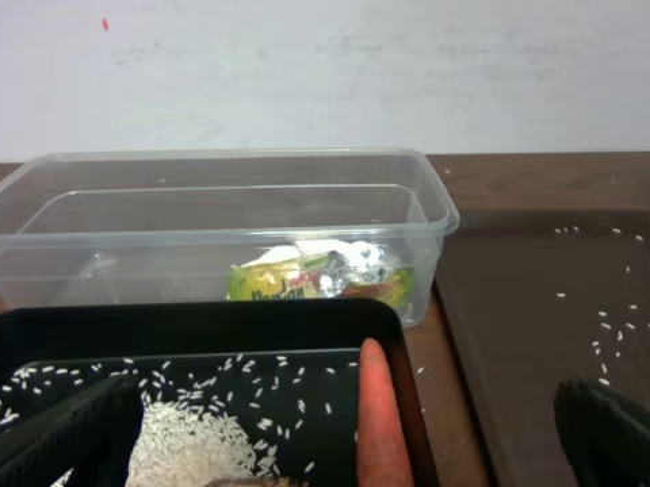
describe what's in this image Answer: Two dark gripper fingers frame a table with a black tray holding scattered white rice-like grains and an orange carrot-like object, a clear plastic container with a colorful wrapper behind it, and a brown tray with a few grains on the right, all against a white wall.
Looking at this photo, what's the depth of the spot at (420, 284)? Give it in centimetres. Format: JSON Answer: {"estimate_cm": 30.7}
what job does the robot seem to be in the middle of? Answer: Possibly sorting or clearing up food items
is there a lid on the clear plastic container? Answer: No, the container is open at the top.
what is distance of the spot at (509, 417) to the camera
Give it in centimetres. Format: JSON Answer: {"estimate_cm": 26.7}
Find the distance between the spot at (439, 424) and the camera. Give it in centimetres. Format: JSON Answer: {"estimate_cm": 26.5}
